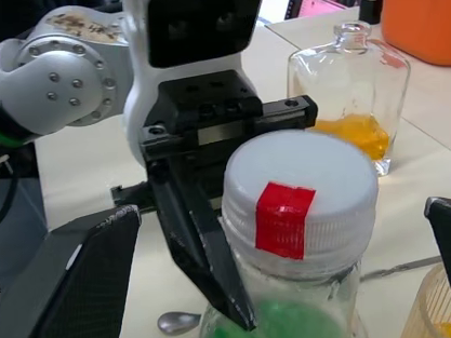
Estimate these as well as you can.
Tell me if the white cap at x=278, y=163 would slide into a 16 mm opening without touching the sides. No
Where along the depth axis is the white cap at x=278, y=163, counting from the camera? ~97 mm
